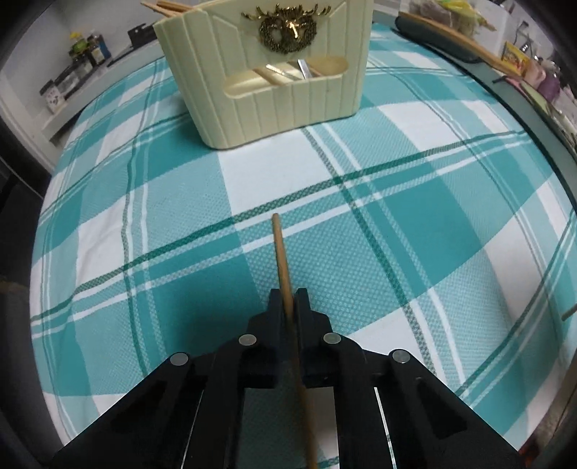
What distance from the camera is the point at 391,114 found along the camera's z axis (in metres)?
0.186

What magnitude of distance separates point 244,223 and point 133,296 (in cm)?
9.9

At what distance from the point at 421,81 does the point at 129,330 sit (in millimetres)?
439

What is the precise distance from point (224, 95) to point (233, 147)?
53 mm

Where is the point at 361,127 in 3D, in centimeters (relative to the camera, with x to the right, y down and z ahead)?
(6.9, -10.2, 17.8)

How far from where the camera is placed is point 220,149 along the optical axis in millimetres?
177

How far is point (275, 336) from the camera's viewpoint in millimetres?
81

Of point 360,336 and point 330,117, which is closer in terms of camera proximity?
point 360,336

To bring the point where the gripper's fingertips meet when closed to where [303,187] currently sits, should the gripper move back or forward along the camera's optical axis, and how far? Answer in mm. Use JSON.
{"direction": "forward", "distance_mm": 23}

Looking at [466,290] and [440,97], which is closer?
[466,290]

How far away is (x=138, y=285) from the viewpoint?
0.134 metres

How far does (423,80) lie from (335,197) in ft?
0.914

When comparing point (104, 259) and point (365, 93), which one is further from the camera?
point (365, 93)

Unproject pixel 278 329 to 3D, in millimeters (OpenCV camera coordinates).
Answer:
(-3, 37, 85)

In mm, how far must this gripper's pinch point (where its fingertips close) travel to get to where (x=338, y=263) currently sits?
37

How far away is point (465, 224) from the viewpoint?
133 mm

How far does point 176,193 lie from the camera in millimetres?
162

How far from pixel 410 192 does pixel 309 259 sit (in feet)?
0.306

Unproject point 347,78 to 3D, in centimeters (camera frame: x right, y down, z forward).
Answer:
(5.0, -13.1, 14.3)

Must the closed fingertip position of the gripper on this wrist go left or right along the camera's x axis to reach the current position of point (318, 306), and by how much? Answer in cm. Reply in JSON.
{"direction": "right", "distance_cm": 1.9}

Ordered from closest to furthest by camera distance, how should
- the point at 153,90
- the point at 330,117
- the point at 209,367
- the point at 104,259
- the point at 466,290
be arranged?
the point at 209,367, the point at 466,290, the point at 104,259, the point at 330,117, the point at 153,90

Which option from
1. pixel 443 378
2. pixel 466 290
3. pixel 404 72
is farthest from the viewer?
pixel 404 72

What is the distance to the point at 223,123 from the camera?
15.0 cm

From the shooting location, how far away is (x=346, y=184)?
152 mm

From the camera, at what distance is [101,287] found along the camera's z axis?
0.134m

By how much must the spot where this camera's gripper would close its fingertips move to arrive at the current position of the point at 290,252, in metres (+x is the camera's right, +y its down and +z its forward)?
(0.003, -0.026, 0.005)

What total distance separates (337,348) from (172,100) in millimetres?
327
